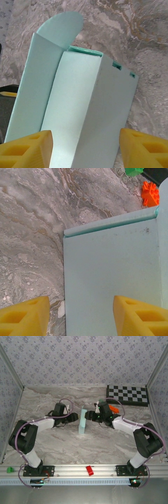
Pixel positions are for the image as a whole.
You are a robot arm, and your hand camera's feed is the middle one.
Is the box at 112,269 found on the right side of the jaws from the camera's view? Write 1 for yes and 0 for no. 1
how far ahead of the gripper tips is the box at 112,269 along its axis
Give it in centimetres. 2.1 centimetres.
